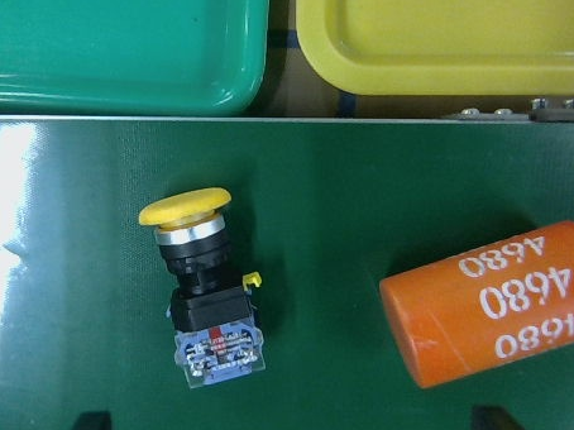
Operator: How much distance lies between the point at x=245, y=268 and the point at x=472, y=307, point to point? (Unit: mm)
Robot: I get 94 mm.
Operator: What's the range from the camera to the point at x=9, y=356? (Unit: mm)
Robot: That's 256 mm.
Operator: How far off is the point at x=304, y=34 from whoever took this picture? (Unit: mm)
Robot: The camera is 289 mm from the point at x=304, y=34.
Operator: I want to know how far the point at x=414, y=299 is from the camera. (Unit: mm)
Robot: Around 230 mm.
Operator: Next, the distance between the point at x=304, y=34 and the point at x=194, y=406. (Unit: mm)
Robot: Just about 183 mm.
Operator: Check whether the distance from the camera to the point at x=245, y=268 is below 500 mm.
Robot: Yes
